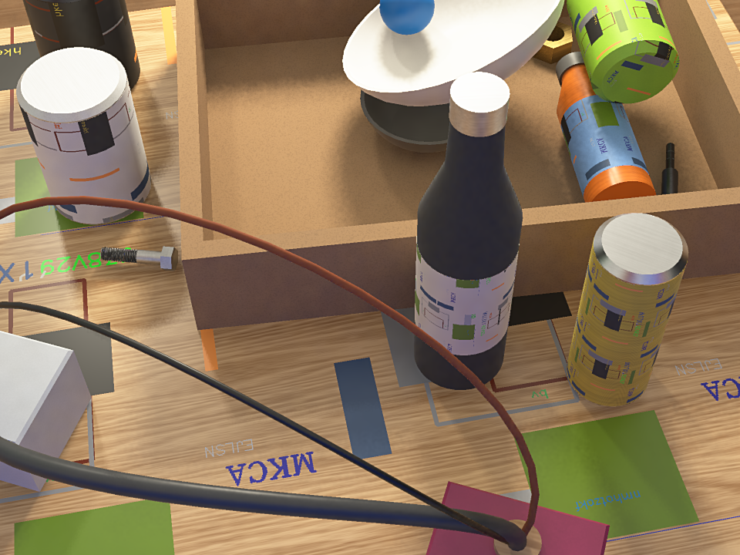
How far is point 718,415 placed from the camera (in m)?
0.726

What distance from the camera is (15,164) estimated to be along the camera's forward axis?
0.873 m

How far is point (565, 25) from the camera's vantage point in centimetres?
93.5

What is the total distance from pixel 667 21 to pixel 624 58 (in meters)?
0.148

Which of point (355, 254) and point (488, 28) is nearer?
point (355, 254)

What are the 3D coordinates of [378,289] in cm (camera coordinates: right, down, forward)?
(0.5, 0.8, 76.2)

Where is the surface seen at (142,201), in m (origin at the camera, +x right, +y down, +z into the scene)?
(-0.167, -0.056, 0.839)

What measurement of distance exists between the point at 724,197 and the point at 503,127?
0.223m

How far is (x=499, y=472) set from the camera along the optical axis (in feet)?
2.305

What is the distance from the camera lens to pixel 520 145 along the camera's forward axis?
2.868ft

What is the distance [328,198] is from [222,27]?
194mm

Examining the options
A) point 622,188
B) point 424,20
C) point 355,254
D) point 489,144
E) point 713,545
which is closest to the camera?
point 489,144

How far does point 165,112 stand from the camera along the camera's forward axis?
906 millimetres

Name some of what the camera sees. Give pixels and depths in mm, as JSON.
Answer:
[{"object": "bottle", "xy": [468, 240], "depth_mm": 628}, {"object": "bolt", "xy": [142, 257], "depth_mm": 799}]

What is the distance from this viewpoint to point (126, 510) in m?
0.690

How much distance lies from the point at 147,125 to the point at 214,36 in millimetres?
101

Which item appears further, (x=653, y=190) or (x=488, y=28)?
(x=488, y=28)

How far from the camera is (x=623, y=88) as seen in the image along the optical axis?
2.673ft
